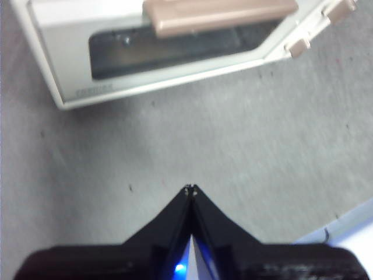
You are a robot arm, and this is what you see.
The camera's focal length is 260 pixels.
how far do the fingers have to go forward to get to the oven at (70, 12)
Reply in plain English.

Moving straight along its axis, the tool tip reaches the level of the oven at (70, 12) after 9.6 cm.

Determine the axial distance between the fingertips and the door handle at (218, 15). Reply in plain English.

Only counting the approach direction, the door handle at (218, 15) is forward of the fingertip plane by 12.4 cm.

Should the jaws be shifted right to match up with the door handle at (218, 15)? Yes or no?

yes

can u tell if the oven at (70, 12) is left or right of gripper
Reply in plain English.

The side of the gripper that the oven at (70, 12) is on is the left.

